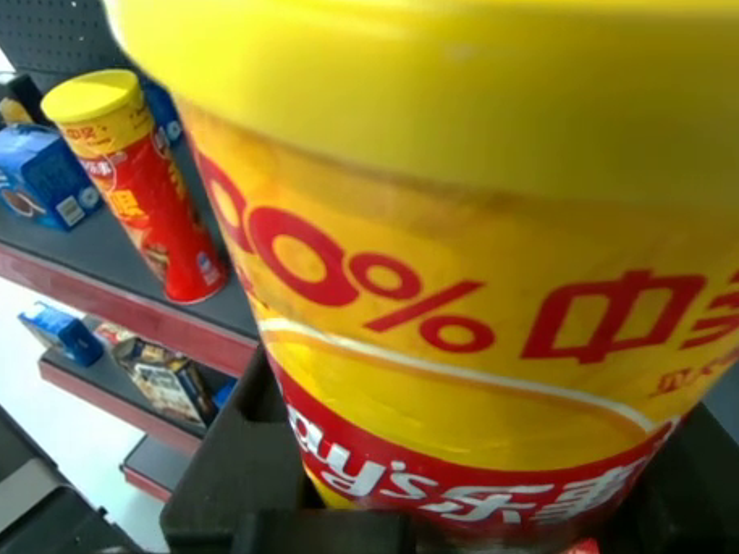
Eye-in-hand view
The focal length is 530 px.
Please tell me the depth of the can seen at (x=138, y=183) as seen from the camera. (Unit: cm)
I'd say 43.7 cm.
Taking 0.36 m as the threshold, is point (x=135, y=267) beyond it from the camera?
Yes
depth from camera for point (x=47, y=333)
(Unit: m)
It's roughly 1.067 m from the lens.
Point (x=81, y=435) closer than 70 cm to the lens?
No
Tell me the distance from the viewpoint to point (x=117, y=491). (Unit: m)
Estimated at 1.527 m.
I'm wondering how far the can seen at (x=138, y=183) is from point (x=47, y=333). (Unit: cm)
About 78.8 cm, straight-line.
